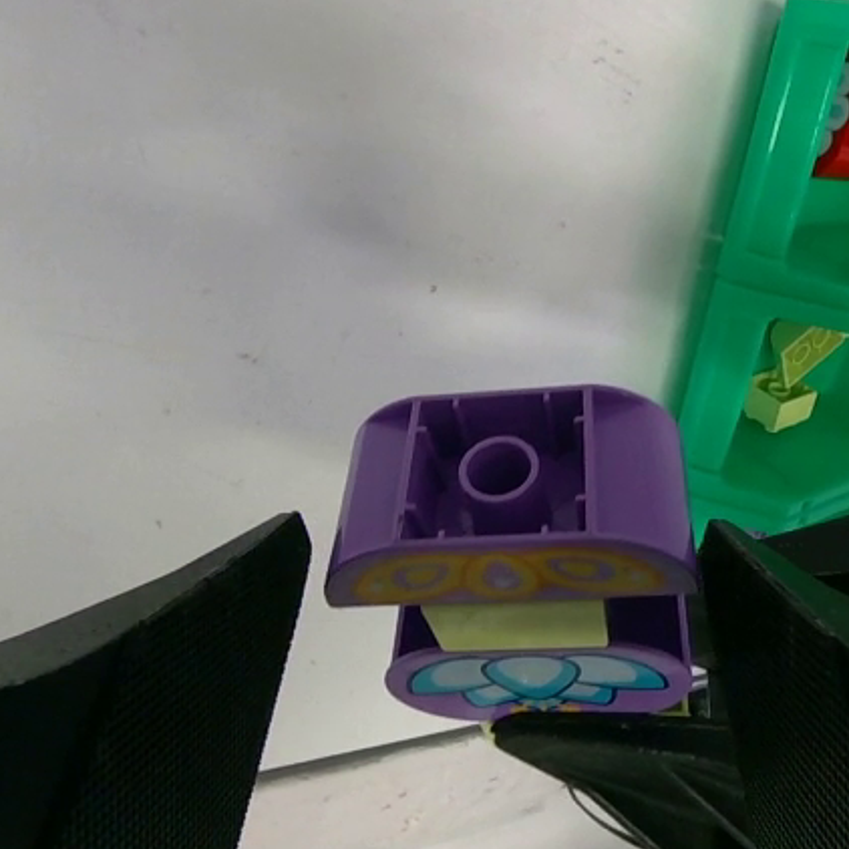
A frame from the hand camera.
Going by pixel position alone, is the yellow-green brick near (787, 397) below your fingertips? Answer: No.
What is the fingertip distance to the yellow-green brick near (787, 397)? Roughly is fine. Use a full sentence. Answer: The yellow-green brick near (787, 397) is located 13in from the end effector's fingertips.
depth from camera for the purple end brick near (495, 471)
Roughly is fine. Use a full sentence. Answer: The depth of the purple end brick near (495, 471) is 5in.
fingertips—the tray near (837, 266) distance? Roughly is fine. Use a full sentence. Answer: The separation between the fingertips and the tray near (837, 266) measures 11in.
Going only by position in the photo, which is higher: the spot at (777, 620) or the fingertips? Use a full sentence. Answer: The fingertips are higher in the photo.
